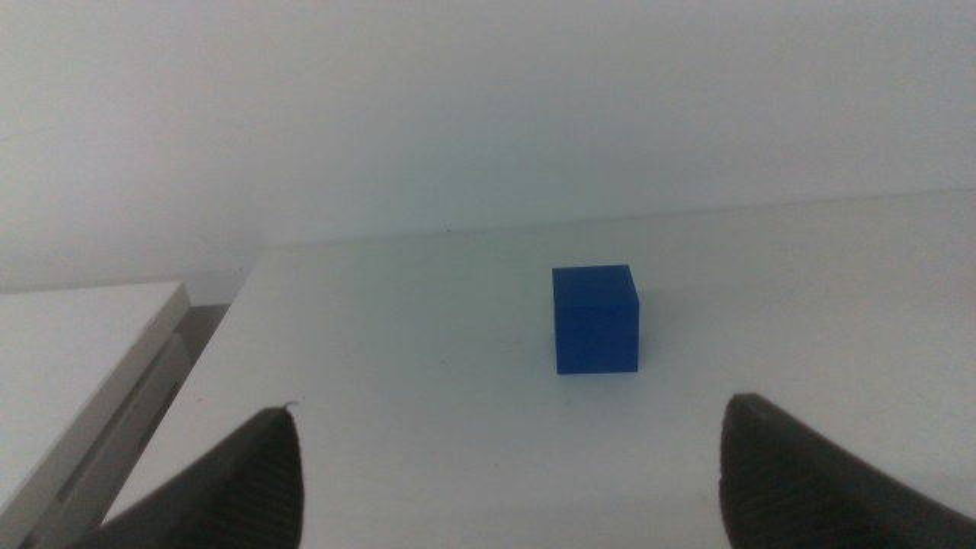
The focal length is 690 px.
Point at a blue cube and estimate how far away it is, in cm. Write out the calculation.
Pixel: (595, 292)
Edge pixels: (594, 267), (599, 373)
Apparent size = sqrt((599 - 594)**2 + (373 - 267)**2) = 106 px
Physical size ~ 6.6 cm
Distance = focal length * physical size / apparent size = 690 * 6.6 / 106 = 43.0 cm
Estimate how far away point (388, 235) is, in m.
0.642
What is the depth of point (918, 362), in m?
0.411
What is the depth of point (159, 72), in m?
0.570
